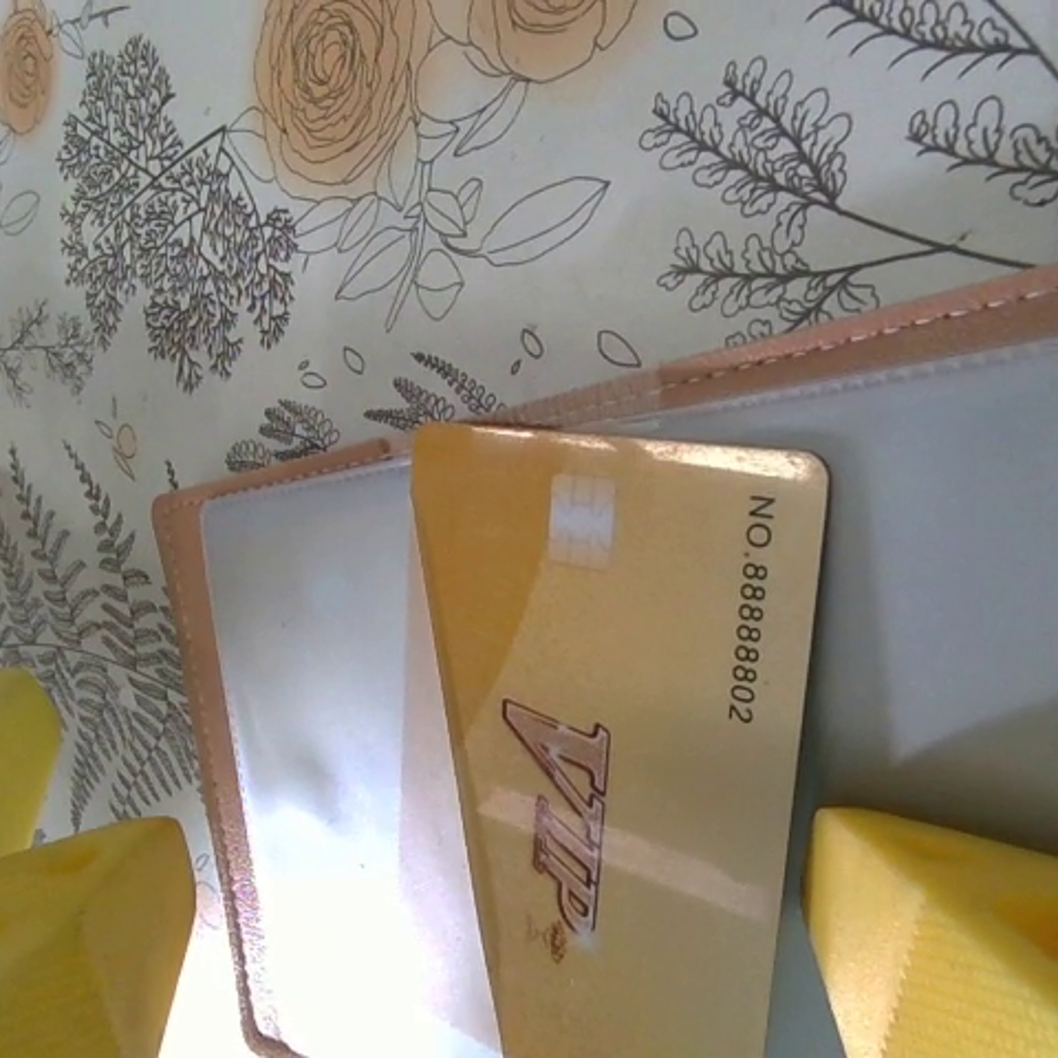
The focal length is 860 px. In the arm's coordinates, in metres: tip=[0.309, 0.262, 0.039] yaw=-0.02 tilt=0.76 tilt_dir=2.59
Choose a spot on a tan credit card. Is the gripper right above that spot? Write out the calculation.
Tan credit card: at (624, 585)
Where the gripper would land: (581, 810)
Error right in the picture: about 0.006 m
Error up in the picture: about 0.028 m
Picture right, in the arm's axes = (cos(yaw), sin(yaw)) = (cos(-0.02), sin(-0.02)) = (1.000, -0.020)
Picture up, in the arm's axes = (-sin(yaw), cos(yaw)) = (0.020, 1.000)
Move = error right * picture right + error up * picture up = 0.006 * (1.000, -0.020) + 0.028 * (0.020, 1.000) = (0.007, 0.028) m
Target = tip + move = (0.309, 0.262) + (0.007, 0.028) = (0.316, 0.290) m
Length of the move = sqrt(0.007^2 + 0.028^2) = 0.029 m
Lined up (within 0.02 m)? 0.029 >= 0.02, so no
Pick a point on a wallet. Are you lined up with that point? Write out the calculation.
Wallet: at (997, 424)
Where the gripper would land: (581, 810)
Error right in the picture: about 0.043 m
Error up in the picture: about 0.045 m
Picture right, in the arm's axes = (cos(yaw), sin(yaw)) = (cos(-0.02), sin(-0.02)) = (1.000, -0.020)
Picture up, in the arm's axes = (-sin(yaw), cos(yaw)) = (0.020, 1.000)
Move = error right * picture right + error up * picture up = 0.043 * (1.000, -0.020) + 0.045 * (0.020, 1.000) = (0.044, 0.044) m
Target = tip + move = (0.309, 0.262) + (0.044, 0.044) = (0.353, 0.306) m
Length of the move = sqrt(0.044^2 + 0.044^2) = 0.062 m
Lined up (within 0.02 m)? 0.062 >= 0.02, so no
